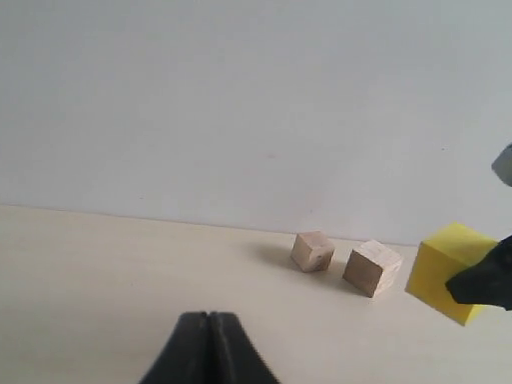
Would a 6 in slot accommodate the small wood cube near x=374, y=264 widthwise? Reply YES or NO.
YES

